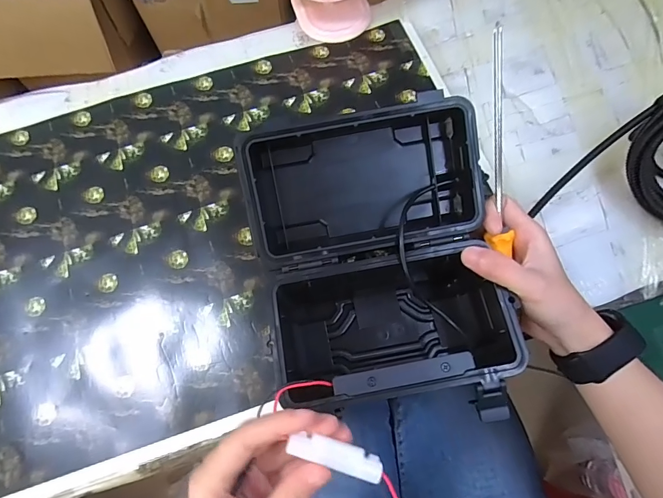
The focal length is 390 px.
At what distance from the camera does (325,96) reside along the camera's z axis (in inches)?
17.77

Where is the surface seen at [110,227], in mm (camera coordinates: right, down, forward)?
(-231, -23, 405)

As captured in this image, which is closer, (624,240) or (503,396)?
(503,396)

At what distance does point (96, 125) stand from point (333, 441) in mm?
433

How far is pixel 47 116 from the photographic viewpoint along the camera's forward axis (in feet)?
1.48

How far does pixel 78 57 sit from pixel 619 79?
1.25 meters

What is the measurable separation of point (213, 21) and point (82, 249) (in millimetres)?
1002

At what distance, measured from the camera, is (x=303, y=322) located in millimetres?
352

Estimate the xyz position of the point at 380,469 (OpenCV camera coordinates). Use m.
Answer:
(0.028, 0.127, 0.224)

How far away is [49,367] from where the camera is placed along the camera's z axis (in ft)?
1.19

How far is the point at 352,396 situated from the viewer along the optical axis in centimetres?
26.7

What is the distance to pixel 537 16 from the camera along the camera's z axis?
480 mm

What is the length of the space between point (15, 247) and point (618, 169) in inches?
24.47

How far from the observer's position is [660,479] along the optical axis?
290 mm

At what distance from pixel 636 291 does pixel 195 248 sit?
1.408ft

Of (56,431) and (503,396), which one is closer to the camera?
(503,396)

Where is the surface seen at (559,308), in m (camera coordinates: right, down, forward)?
(0.167, 0.044, 0.285)

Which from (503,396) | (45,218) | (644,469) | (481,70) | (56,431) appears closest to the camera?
(503,396)

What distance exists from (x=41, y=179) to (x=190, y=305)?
0.23 m

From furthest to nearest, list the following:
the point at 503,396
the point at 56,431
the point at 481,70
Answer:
the point at 481,70 > the point at 56,431 > the point at 503,396

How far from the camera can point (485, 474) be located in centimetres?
45.4

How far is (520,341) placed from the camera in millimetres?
274

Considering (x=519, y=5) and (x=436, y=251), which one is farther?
(x=519, y=5)
